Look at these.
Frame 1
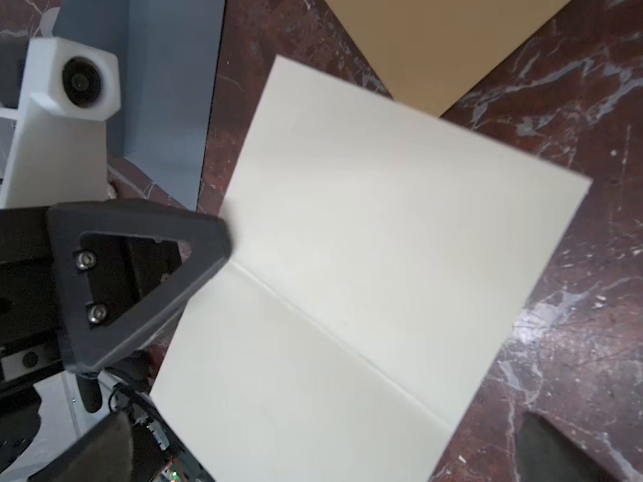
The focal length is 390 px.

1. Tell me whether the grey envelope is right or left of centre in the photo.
Left
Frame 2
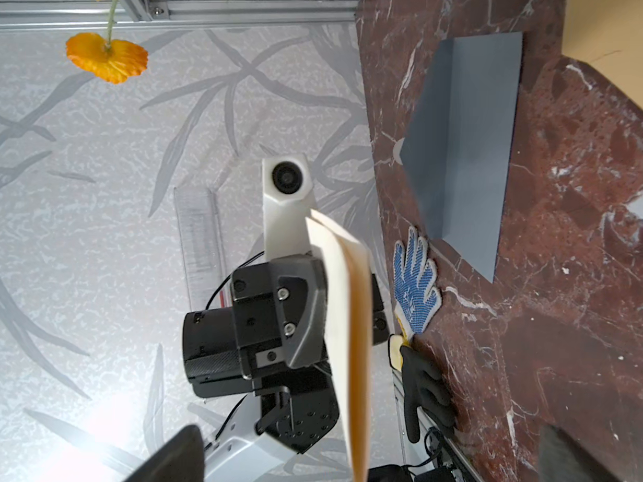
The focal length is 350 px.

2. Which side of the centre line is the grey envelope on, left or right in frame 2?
Right
